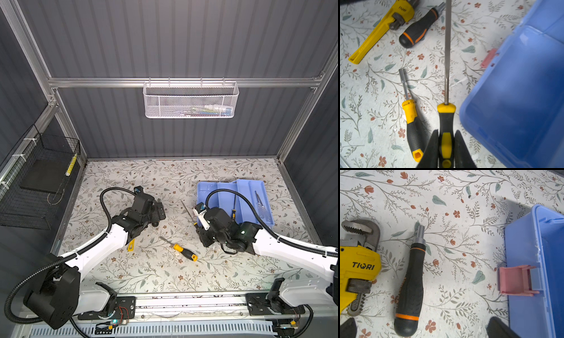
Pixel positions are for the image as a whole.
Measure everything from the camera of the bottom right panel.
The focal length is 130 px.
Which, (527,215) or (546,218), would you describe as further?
(546,218)

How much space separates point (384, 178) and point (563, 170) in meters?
0.653

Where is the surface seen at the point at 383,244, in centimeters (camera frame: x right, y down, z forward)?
(-10.9, -1.3, 19.6)

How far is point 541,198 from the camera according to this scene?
449 mm

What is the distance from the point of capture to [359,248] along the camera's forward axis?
0.517 feet

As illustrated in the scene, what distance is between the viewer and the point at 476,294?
262 millimetres

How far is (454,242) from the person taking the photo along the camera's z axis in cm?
26.4

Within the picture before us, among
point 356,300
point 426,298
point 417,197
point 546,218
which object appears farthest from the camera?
point 546,218

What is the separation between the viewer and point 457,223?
10.96 inches

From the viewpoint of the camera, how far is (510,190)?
390 millimetres

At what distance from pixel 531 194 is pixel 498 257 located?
0.781 feet

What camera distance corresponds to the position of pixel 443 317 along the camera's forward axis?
220mm

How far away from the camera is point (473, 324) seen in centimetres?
24.5

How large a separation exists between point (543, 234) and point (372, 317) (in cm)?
40.0

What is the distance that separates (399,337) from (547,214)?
33.9cm

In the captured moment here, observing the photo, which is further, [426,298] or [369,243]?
[426,298]

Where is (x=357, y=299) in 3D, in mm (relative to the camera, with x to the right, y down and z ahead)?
(-118, 55, 150)

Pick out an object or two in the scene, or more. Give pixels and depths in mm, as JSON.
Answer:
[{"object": "yellow pipe wrench", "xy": [346, 281], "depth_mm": 144}, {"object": "pink latch", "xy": [514, 280], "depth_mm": 275}]
